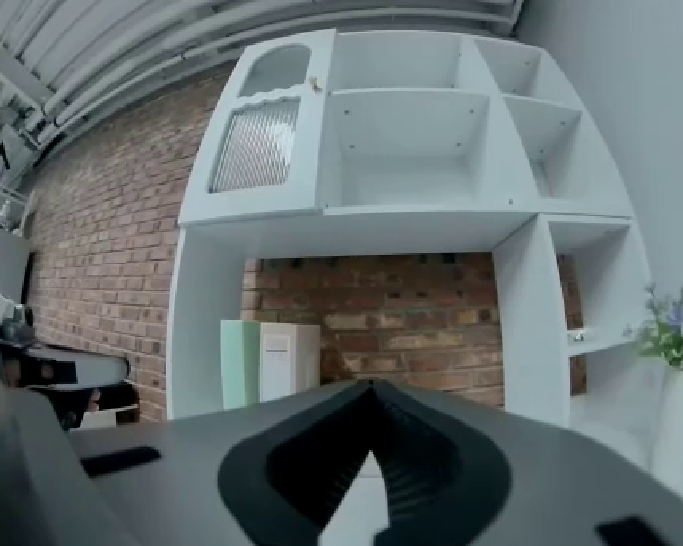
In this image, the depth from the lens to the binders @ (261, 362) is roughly 0.351 meters.
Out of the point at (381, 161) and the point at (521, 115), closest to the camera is the point at (521, 115).
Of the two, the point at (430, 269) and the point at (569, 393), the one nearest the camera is the point at (569, 393).
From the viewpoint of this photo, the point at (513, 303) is 0.460 meters away.
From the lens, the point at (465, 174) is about 0.630 meters away.
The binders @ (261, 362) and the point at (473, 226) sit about 0.454 meters from each other.
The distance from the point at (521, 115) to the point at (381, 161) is 0.418 meters.
